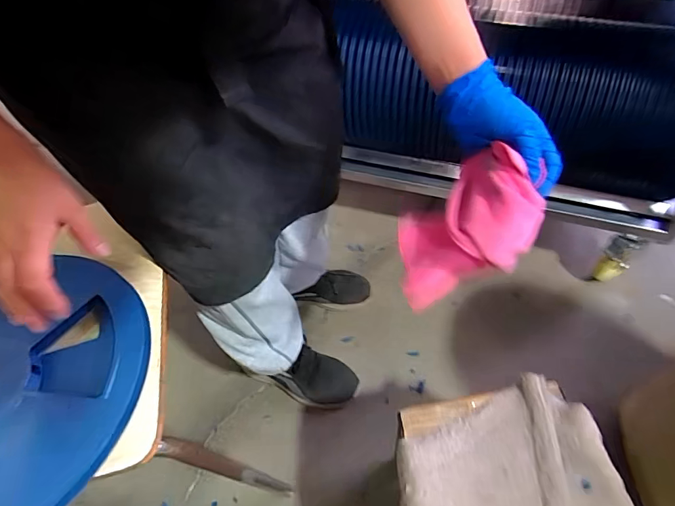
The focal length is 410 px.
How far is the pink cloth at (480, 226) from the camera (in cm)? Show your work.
Edge pixels: (403, 288), (545, 199)
Real size ≈ 17.8 cm
Apparent size = √((545 − 403)² + (288 − 199)²) = 168 px
Depth = focal length × real size ÷ apparent size = 410 × 17.8 ÷ 168 = 43.4 cm
